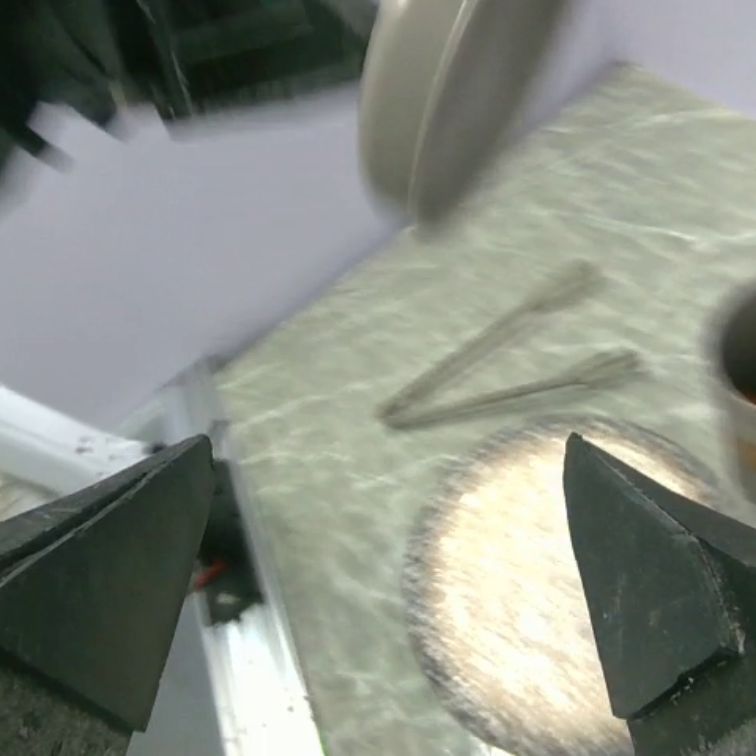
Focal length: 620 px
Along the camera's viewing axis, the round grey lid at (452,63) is 14 centimeters out.
